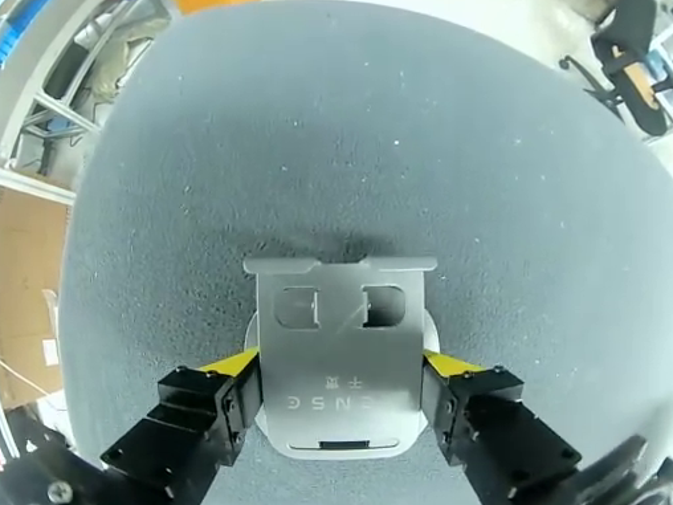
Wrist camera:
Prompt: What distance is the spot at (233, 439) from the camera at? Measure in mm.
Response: About 68 millimetres.

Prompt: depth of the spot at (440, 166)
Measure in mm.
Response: About 117 millimetres.

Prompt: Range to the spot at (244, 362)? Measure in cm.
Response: 8.9 centimetres or so.

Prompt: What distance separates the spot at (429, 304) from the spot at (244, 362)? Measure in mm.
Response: Roughly 78 millimetres.

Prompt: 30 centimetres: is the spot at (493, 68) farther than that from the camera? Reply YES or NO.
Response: NO

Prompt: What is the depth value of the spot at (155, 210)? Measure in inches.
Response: About 4.6 inches from the camera.

